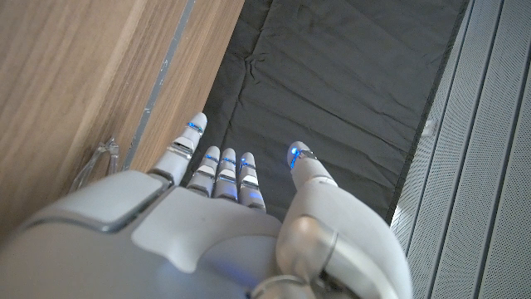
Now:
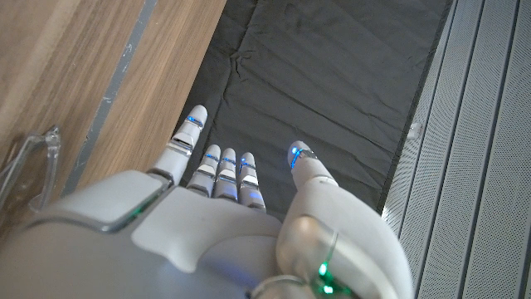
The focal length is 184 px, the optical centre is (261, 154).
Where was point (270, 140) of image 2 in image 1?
[283, 140]
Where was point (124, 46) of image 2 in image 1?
[162, 62]
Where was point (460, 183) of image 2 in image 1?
[477, 182]
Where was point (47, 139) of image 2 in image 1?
[111, 149]
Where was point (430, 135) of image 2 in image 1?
[445, 132]
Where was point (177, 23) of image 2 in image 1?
[202, 35]
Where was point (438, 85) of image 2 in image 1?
[454, 81]
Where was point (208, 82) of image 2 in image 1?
[224, 85]
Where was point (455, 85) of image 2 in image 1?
[472, 81]
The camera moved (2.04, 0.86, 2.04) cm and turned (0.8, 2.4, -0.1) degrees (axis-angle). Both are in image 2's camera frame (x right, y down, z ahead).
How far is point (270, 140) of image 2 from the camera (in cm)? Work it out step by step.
Same point in image 1: (283, 140)
Lens distortion: small
Without the rotation = (283, 140) rotated by (-0.8, -2.4, 0.1) degrees = (275, 143)
Disparity in x = 275 - 270 = 5 px, too small to triangulate
Depth: about 64.9 cm
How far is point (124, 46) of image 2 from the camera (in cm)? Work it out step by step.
Same point in image 1: (162, 62)
Lens distortion: small, but non-square pixels can throw off triangulation
Depth: about 20.8 cm
